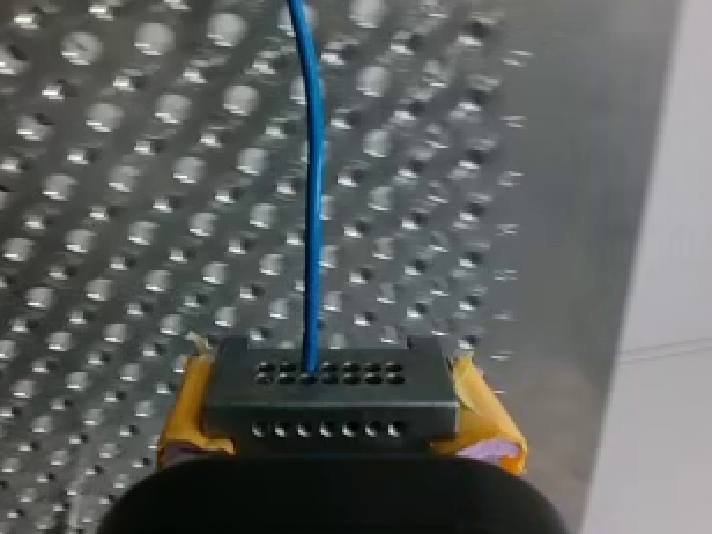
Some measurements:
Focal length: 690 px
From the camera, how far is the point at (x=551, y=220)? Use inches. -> 9.7 in.
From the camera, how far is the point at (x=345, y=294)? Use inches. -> 9.9 in.
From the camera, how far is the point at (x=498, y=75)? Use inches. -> 8.4 in.
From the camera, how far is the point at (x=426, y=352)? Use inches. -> 4.8 in.
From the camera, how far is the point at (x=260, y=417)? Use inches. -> 4.3 in.
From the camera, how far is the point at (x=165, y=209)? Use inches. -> 8.7 in.
